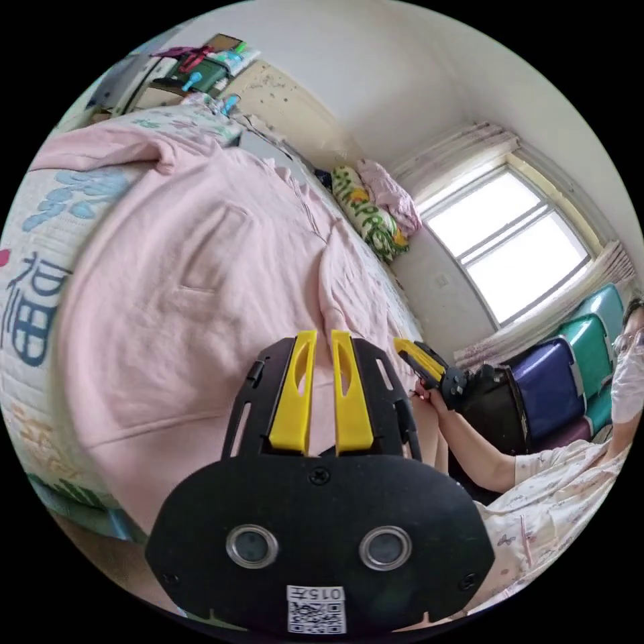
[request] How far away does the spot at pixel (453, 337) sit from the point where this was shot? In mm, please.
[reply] Close to 1812 mm.
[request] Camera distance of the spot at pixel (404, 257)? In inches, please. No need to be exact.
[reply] It's about 91 in away.
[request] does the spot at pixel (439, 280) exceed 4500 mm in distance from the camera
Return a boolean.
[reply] false
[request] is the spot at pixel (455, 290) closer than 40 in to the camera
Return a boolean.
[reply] false
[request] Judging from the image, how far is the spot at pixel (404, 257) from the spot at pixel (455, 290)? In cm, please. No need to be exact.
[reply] Straight line: 81 cm.
